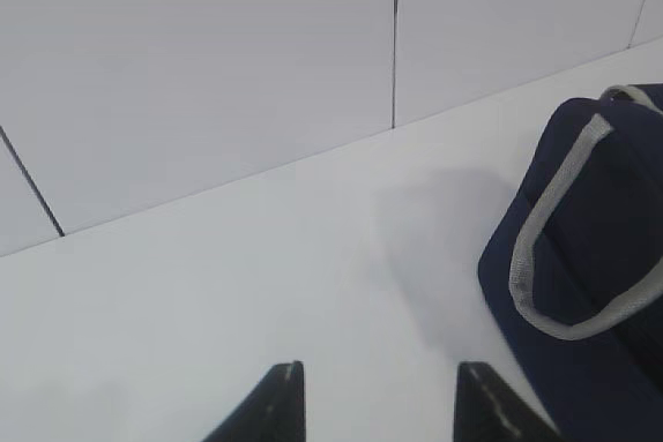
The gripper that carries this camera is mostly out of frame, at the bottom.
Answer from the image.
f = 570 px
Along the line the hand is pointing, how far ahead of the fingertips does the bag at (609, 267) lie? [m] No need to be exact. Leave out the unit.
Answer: 0.23
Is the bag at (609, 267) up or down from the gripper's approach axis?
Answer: down
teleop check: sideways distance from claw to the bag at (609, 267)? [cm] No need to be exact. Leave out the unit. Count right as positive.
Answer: 14
